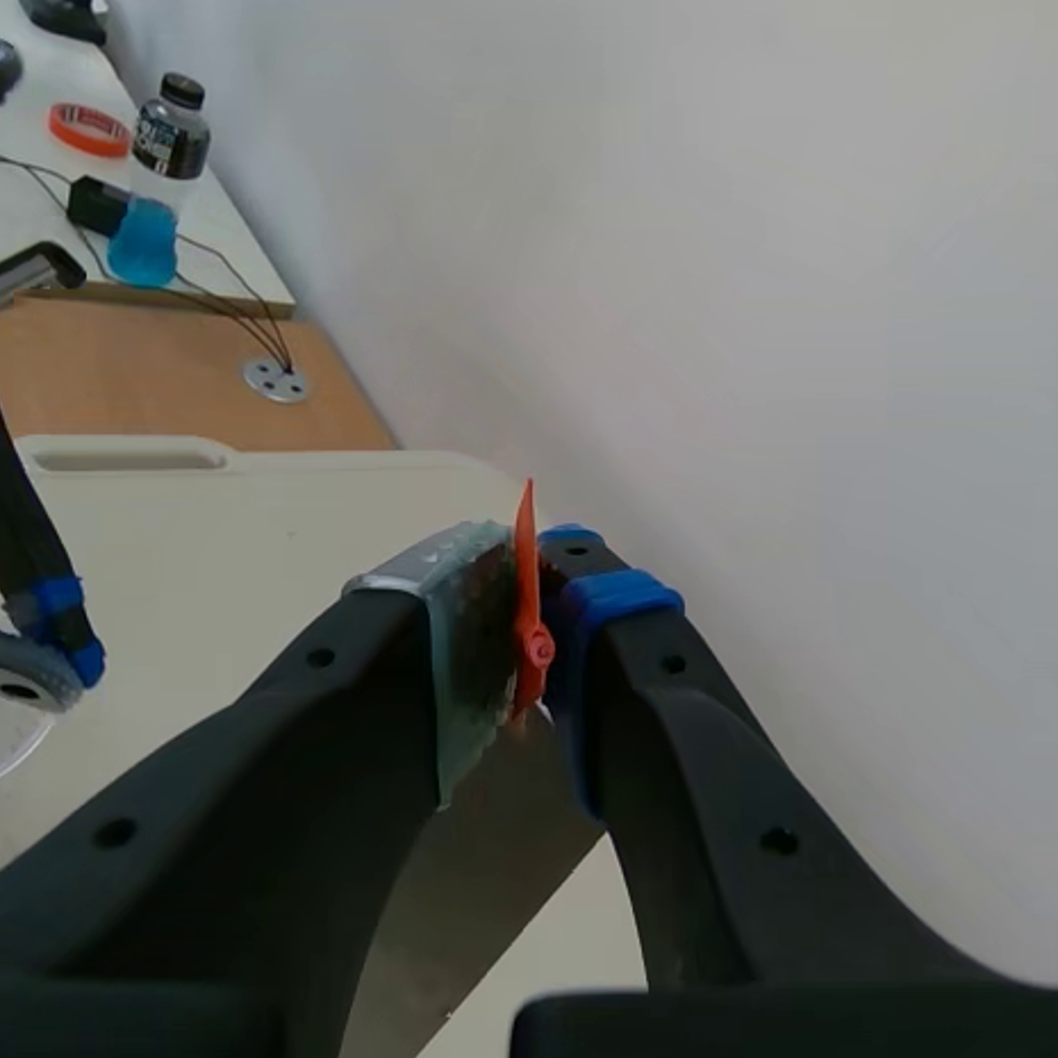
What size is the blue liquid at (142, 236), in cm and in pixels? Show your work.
Actual size ≈ 9.0 cm
Opposite edges: (142, 199), (142, 285)
Size in the image = 285 − 199 = 86 px
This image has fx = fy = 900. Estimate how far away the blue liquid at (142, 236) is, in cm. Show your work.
Depth = focal length × actual size ÷ size in the image = 900 × 9.0 ÷ 86 = 94.2 cm
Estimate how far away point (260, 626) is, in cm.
47.7
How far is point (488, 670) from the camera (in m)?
0.120
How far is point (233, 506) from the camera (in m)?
0.522
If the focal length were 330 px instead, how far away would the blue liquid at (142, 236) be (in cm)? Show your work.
Depth = focal length × actual size ÷ size in the image = 330 × 9.0 ÷ 86 = 34.5 cm
